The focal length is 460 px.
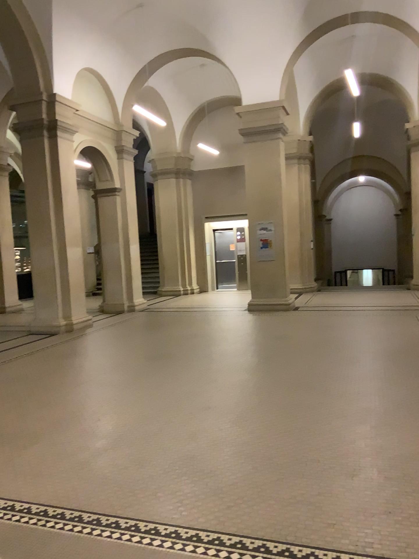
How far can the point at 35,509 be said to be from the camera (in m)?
2.85

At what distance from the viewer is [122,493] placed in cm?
297

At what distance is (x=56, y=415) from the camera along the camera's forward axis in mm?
4430

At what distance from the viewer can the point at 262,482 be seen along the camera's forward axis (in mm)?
3021

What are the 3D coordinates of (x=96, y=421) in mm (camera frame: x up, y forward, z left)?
(-1349, 4219, 1025)

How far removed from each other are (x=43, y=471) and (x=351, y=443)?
7.49ft

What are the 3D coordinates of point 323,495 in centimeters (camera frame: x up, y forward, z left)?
(-136, 283, -70)

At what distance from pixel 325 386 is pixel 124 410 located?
2065 mm

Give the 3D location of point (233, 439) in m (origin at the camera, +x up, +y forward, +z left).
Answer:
(-1.33, 3.72, -0.20)

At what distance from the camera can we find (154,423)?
13.5 feet

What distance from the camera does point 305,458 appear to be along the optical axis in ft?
10.9

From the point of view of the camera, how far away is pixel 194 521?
262 cm

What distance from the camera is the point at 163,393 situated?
4.90 meters

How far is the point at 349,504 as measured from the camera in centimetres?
272
